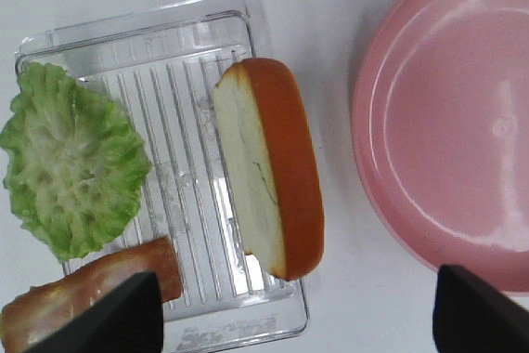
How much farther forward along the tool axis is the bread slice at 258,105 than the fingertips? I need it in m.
0.071m.
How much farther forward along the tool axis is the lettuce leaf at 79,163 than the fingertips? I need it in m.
0.171m.
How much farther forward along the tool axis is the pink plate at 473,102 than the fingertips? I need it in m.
0.194m.
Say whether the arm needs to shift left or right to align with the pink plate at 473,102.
Right.
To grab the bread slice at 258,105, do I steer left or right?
Left.
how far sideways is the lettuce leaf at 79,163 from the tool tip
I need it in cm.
Left by 13.1cm.
